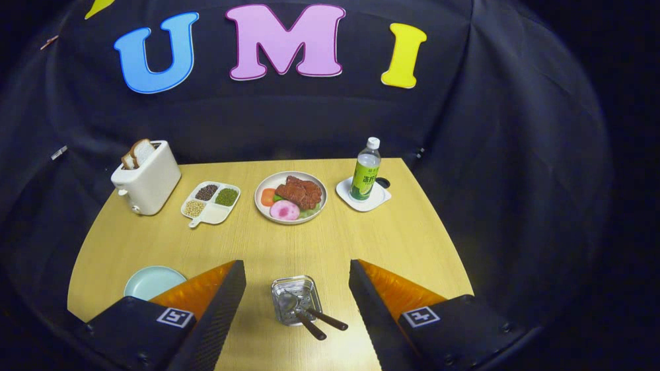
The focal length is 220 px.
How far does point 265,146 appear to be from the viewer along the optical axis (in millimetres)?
795

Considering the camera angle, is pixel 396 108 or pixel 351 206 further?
pixel 396 108

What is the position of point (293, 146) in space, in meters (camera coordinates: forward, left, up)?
(0.825, 0.140, 0.174)

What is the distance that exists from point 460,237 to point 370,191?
667mm

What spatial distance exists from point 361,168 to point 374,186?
15.2 cm

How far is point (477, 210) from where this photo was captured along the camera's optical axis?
0.78 metres

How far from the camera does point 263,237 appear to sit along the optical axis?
1.624 feet

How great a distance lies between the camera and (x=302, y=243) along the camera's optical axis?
490 millimetres

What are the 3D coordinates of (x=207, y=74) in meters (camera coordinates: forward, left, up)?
(0.527, 0.380, 0.416)

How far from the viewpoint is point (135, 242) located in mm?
402

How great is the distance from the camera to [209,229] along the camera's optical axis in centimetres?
49.4

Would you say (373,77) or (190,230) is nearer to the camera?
(190,230)

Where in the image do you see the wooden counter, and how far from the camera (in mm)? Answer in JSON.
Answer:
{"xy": [269, 246], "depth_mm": 477}

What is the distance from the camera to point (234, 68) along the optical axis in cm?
54.4

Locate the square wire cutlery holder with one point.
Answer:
(296, 298)

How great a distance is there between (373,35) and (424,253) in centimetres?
76.2

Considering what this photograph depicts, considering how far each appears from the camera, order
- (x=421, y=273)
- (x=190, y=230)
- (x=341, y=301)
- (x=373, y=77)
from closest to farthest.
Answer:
(x=341, y=301) → (x=421, y=273) → (x=190, y=230) → (x=373, y=77)

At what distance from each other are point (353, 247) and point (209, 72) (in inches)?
28.61

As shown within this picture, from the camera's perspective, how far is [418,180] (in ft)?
3.67
